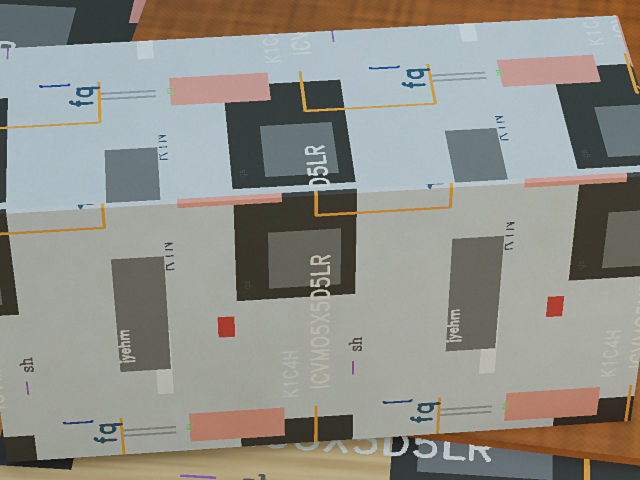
(1) Give me the direct distance from the surface at <638, 343> to the surface at <449, 278>.
Solution: 0.059m
(2) Give me the direct distance from the surface at <349, 329> to the surface at <596, 246>.
Solution: 0.067m
(3) Give me the direct distance from the surface at <523, 7> to the surface at <461, 217>.
Solution: 0.210m
(4) Does the surface at <596, 246> fall at a range of less than 0.8m from the camera?
Solution: Yes
(5) Can you tell me whether the surface at <523, 7> or the surface at <449, 278> is closer to the camera?
Solution: The surface at <449, 278>
(6) depth from camera for the surface at <461, 217>
Solution: 0.558m
